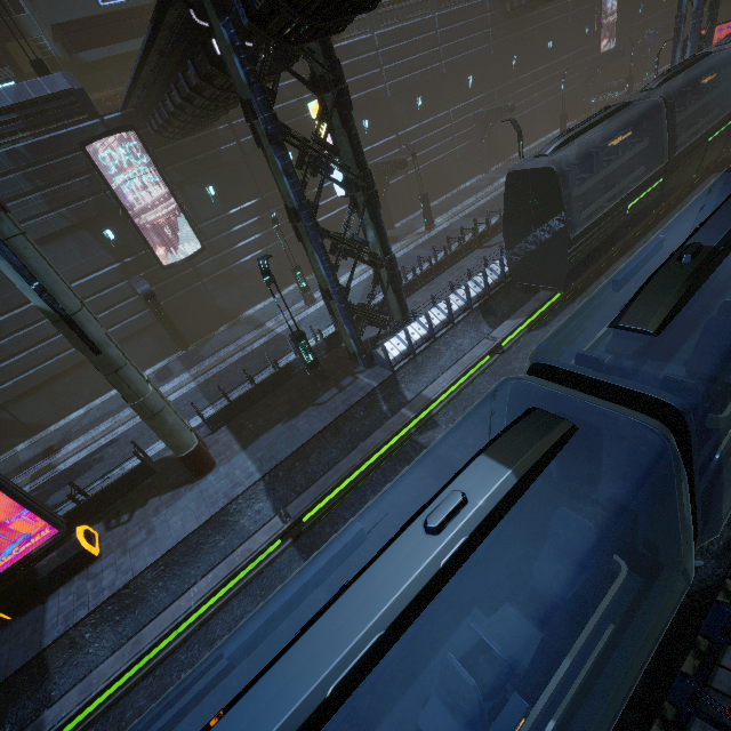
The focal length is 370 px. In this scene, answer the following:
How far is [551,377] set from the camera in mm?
5375

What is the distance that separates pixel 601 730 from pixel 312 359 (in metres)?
12.5

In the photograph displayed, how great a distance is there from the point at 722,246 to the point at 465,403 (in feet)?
28.0

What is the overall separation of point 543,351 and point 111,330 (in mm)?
22252

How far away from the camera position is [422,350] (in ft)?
48.7

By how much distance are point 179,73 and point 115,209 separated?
32.3 ft

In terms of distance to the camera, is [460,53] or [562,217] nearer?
[562,217]

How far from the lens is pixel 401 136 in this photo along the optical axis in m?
27.9

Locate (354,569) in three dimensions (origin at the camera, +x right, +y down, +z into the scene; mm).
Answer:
(-290, 5447, 9766)

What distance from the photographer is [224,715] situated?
9.19ft

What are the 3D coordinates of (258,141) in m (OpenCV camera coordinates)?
(-3.22, -6.76, 11.02)

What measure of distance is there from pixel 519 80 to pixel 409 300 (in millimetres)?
29555

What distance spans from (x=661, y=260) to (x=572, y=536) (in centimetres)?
1757

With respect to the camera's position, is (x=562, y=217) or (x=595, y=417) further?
(x=562, y=217)

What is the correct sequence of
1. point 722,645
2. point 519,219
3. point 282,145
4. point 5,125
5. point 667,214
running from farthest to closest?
point 667,214, point 5,125, point 519,219, point 282,145, point 722,645

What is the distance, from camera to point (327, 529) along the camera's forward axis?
36.0 ft

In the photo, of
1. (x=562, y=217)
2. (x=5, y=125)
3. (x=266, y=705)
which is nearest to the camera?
(x=266, y=705)

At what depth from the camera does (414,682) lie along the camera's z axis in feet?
13.9

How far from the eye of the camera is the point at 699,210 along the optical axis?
734 inches

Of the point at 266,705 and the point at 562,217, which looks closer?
the point at 266,705

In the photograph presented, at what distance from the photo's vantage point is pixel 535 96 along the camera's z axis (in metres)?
35.2

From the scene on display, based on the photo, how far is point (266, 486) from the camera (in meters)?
12.1

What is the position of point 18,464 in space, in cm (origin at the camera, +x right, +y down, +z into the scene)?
(-1716, 489, 1809)
